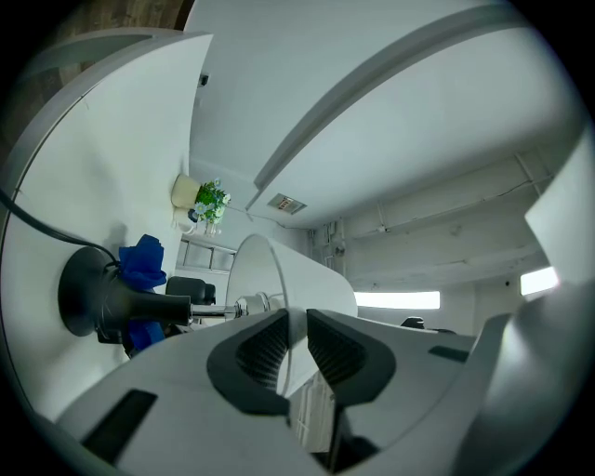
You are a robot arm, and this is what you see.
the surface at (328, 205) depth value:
226.8 cm
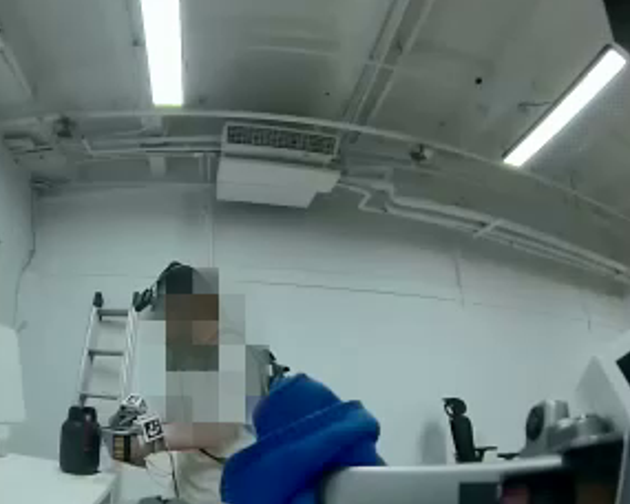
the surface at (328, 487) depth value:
13.6 cm
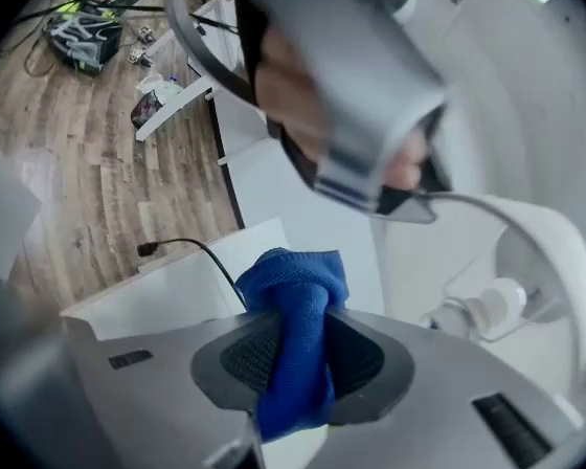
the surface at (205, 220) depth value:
121.7 cm
